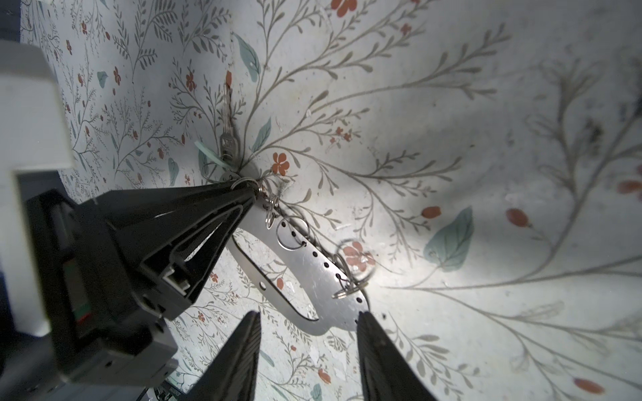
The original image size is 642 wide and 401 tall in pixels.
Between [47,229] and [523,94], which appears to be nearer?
[523,94]

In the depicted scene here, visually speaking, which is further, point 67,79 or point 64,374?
point 67,79

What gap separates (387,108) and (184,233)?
124 millimetres

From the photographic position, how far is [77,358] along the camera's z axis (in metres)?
0.08

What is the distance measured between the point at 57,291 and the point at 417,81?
0.17m

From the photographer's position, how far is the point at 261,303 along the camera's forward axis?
210 millimetres

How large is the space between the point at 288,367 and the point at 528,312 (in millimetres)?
193

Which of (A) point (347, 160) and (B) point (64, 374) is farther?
(A) point (347, 160)

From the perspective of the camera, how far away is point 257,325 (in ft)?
0.28

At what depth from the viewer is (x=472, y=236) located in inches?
3.99

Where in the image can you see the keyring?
(293, 234)

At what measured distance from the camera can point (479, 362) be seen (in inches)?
4.47

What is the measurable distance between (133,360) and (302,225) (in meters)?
0.10

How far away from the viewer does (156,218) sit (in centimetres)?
12.0

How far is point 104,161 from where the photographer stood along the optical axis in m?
0.35

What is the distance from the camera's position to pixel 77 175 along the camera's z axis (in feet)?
1.51

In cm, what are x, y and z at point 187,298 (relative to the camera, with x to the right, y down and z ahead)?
(-7.6, 6.1, 14.0)

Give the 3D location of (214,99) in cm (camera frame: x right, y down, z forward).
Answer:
(-7.3, -6.9, 17.3)
